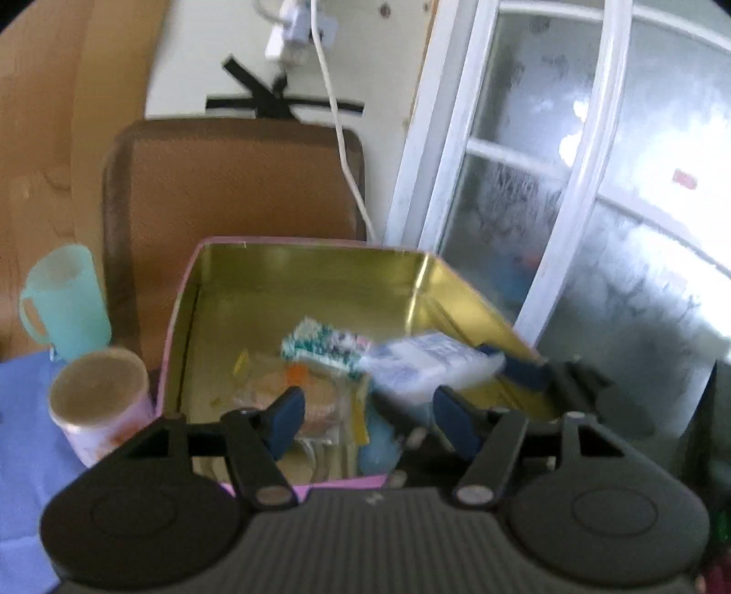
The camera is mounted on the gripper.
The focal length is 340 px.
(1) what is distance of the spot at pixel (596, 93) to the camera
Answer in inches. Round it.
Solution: About 11in.
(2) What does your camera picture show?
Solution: It shows a black gripper in front of an open box of small packages, with a mug and a lidded container beside it and a chair and windows behind.
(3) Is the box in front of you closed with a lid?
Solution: No, the box is open.
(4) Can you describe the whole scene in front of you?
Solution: An open yellowish box with a pink rim holds several small packaged items, and my black gripper is reaching in front of it. A light teal mug and a round-lidded container stand to the left on a blue surface. Behind the box are a brown chair back, a wall with a white cable, and white-framed windows.
